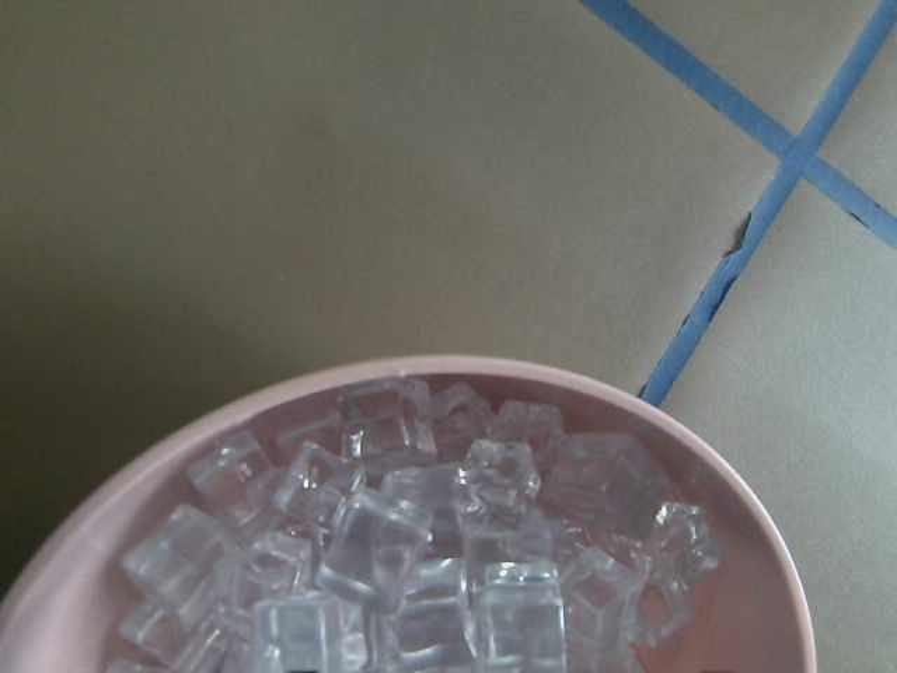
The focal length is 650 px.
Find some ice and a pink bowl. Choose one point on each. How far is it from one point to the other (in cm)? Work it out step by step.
Ice: at (381, 533), depth ≈ 16.8 cm
Pink bowl: at (63, 609), depth ≈ 15.8 cm
Difference in the image plane ≈ 7.9 cm
Depth difference = 16.8 − 15.8 = 1.0 cm
Distance = √(difference in the image plane² + depth difference²) = √(7.9² + 1.0²) = 8.0 cm
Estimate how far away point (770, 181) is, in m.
0.252
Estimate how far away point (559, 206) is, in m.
0.237
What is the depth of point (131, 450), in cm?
22.1
